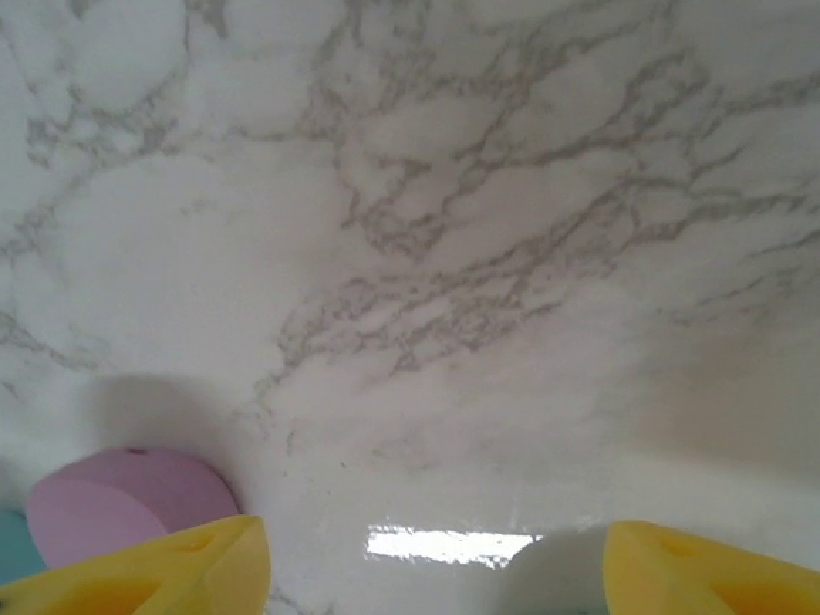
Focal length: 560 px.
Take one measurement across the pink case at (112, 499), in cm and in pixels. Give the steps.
True size ≈ 5.5 cm
Edge pixels: (29, 525), (215, 469)
Apparent size = √((215 − 29)² + (525 − 469)²) = 194 px
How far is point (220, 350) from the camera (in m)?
0.141
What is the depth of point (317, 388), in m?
0.132
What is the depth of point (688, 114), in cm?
8.8
